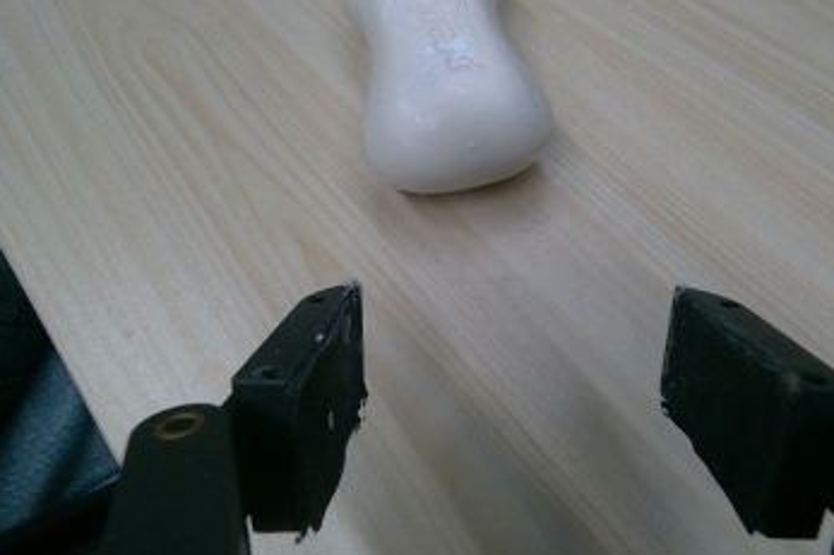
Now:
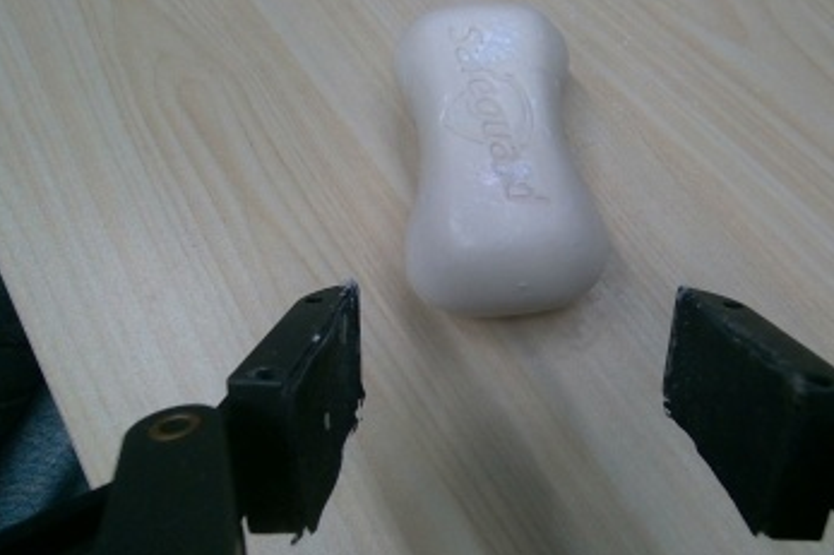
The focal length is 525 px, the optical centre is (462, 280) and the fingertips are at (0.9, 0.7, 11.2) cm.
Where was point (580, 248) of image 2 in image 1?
[521, 105]
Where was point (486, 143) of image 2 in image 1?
[425, 29]
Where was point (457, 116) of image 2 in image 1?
[398, 11]
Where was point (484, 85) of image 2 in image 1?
out of view
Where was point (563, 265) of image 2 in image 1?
[507, 121]
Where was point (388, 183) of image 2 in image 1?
[346, 102]
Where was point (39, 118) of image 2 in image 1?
[17, 88]
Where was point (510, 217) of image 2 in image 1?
[453, 81]
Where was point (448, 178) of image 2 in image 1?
[393, 63]
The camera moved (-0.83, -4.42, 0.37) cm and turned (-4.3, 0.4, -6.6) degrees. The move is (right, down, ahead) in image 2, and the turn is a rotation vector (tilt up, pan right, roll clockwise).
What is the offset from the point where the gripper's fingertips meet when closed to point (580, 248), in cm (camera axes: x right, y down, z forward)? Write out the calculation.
Same point in image 1: (521, 105)
Lens distortion: small
Corrected for the turn = (521, 105) rotated by (4.3, -0.4, 6.6) degrees = (541, 68)
Disparity in y = 68 − 248 = -180 px
Pixels from centre = 68 − 280 = -212 px
Depth = (focal length × move down − pixels from centre × move ahead) / disparity = (525 × (-4.42) − (-212) × 0.37) / (-180) = (-2320.5 − (-78.44)) / (-180) = -2242.06 / (-180) = 12.5 cm
Right of the camera = (x − centre x) × depth / focal length = (580 − 462) × 12.5 / 525 = 2.8 cm
Down from the camera = (y − centre y) × depth / focal length = (248 − 280) × 12.5 / 525 = -0.8 cm
Offset = (right, down, depth) − fingertips = (2.8, -0.8, 12.5) − (0.9, 0.7, 11.2) = (1.9, -1.5, 1.3) cm
If I closed now, would that point be between the fingertips? no
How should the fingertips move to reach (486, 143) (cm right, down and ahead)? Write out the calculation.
Same point in image 1: (425, 29)
Lens distortion: small
Corrected for the turn = (425, 29) rotated by (4.3, -0.4, 6.6) degrees = (452, -24)
Disparity in y = -24 − 143 = -167 px
Pixels from centre = -24 − 280 = -304 px
Depth = (focal length × move down − pixels from centre × move ahead) / disparity = (525 × (-4.42) − (-304) × 0.37) / (-167) = (-2320.5 − (-112.48)) / (-167) = -2208.02 / (-167) = 13.2 cm
Right of the camera = (x − centre x) × depth / focal length = (486 − 462) × 13.2 / 525 = 0.6 cm
Down from the camera = (y − centre y) × depth / focal length = (143 − 280) × 13.2 / 525 = -3.4 cm
Offset = (right, down, depth) − fingertips = (0.6, -3.4, 13.2) − (0.9, 0.7, 11.2) = (-0.3, -4.1, 2.0) cm
If I closed now, would that point be between the fingertips? no
